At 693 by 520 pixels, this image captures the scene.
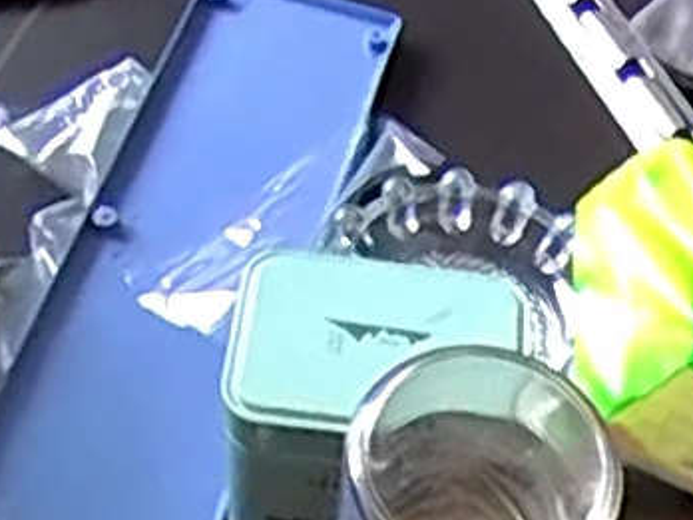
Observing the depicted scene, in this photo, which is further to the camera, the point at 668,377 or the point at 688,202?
the point at 688,202

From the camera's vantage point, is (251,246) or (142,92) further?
(142,92)

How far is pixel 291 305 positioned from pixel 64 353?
0.508 feet

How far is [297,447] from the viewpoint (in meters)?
0.370

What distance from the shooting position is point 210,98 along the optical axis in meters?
0.608

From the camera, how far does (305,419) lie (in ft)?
1.191

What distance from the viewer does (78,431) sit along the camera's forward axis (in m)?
0.493

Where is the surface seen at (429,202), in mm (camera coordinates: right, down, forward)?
(37, -26, 567)

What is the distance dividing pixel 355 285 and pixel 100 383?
0.158m

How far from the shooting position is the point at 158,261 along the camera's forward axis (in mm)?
540

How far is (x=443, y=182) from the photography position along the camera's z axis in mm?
562

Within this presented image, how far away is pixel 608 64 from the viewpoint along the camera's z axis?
2.116 ft

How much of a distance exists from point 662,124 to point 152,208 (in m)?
0.250

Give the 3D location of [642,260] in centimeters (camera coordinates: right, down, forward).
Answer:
(11.3, 0.0, 48.4)

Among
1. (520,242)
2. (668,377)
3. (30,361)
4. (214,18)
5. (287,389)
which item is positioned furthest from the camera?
(214,18)

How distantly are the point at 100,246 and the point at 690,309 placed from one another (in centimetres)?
24.9

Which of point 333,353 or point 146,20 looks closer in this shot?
point 333,353

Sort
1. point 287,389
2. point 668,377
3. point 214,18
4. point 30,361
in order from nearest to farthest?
1. point 287,389
2. point 668,377
3. point 30,361
4. point 214,18

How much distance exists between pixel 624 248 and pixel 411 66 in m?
0.195

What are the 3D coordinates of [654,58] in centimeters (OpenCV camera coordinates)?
(15.5, -10.1, 64.1)

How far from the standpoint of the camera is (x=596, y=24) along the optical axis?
0.664 metres

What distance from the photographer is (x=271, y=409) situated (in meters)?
0.364

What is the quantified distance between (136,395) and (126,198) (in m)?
0.103
